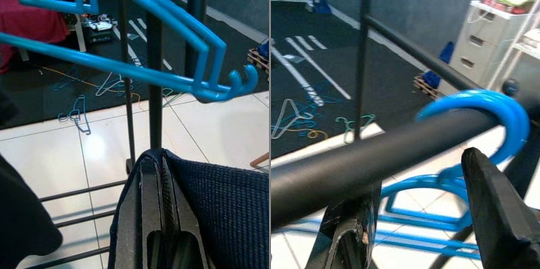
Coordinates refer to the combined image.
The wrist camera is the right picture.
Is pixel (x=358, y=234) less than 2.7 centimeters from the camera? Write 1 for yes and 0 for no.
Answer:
0
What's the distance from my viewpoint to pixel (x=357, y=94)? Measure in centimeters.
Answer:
Maybe 49.7 centimeters.
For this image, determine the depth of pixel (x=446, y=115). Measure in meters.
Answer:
Roughly 0.099 meters.
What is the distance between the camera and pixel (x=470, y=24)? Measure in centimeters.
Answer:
125.3 centimeters or so.
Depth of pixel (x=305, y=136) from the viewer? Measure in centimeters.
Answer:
About 112.7 centimeters.
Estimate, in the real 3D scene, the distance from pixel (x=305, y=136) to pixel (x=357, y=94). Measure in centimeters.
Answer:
Around 75.4 centimeters.
